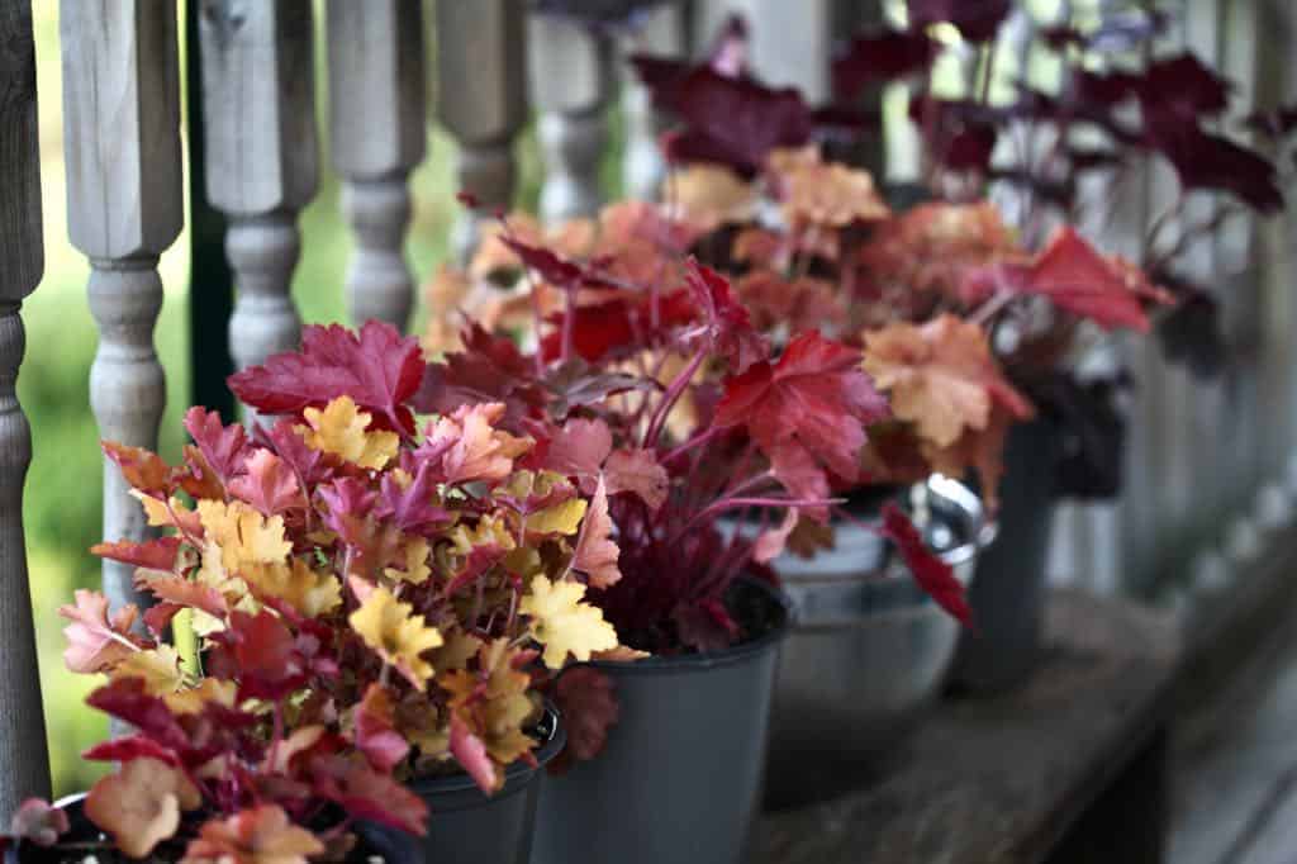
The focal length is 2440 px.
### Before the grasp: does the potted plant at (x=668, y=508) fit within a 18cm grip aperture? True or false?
False.

